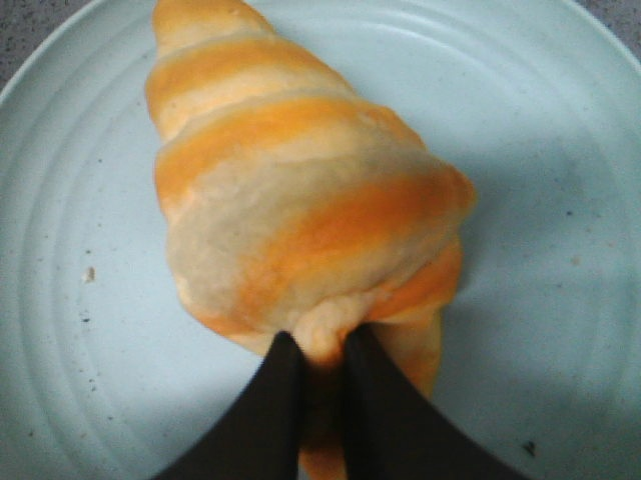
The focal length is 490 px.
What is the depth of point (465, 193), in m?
0.122
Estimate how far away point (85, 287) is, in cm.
14.9
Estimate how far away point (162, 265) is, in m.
0.152
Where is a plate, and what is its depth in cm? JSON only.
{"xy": [519, 90], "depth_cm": 16.1}
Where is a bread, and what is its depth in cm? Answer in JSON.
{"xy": [314, 215], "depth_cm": 10.2}
